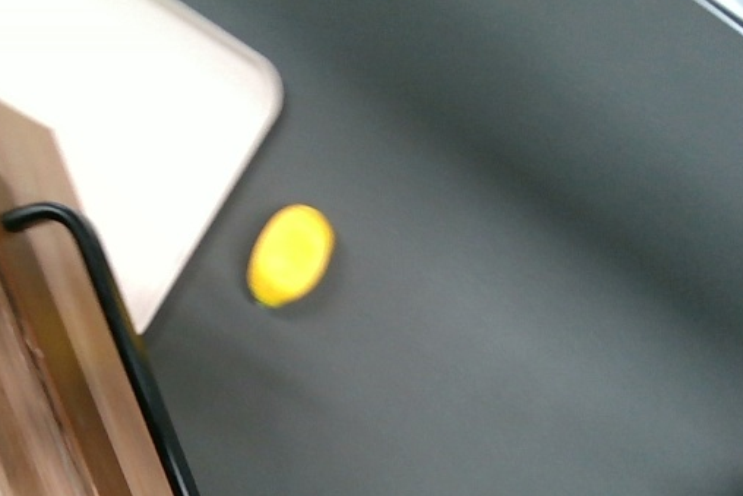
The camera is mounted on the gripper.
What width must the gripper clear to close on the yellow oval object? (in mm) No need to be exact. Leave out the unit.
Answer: 58
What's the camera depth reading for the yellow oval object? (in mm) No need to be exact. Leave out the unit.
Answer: 436
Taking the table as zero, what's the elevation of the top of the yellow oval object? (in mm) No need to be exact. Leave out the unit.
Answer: 41
